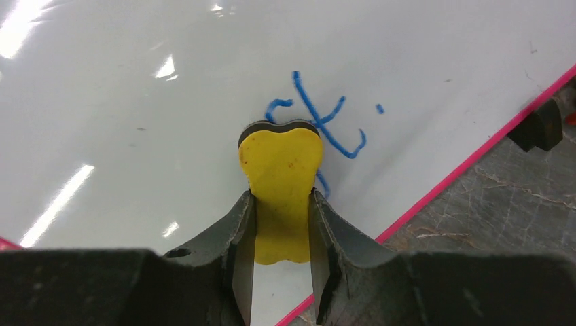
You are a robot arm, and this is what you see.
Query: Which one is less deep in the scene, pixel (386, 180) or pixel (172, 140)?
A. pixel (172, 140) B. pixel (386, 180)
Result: A
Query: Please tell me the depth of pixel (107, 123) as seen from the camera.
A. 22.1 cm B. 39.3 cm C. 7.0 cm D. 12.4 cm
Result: D
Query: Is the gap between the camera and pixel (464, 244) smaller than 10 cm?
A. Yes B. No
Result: B
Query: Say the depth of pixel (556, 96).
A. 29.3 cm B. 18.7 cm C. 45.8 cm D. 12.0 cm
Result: B
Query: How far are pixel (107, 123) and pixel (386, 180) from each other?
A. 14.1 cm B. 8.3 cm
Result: A
